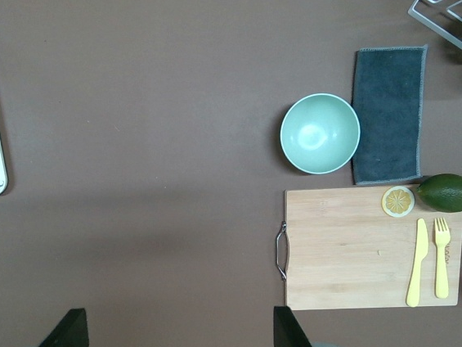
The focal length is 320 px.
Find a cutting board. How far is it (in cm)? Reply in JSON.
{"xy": [352, 252], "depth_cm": 59.7}
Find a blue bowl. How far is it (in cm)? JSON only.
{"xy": [320, 126], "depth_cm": 56.6}
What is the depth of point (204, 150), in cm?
58.9
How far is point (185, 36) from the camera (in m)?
0.560
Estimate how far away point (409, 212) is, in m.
0.582
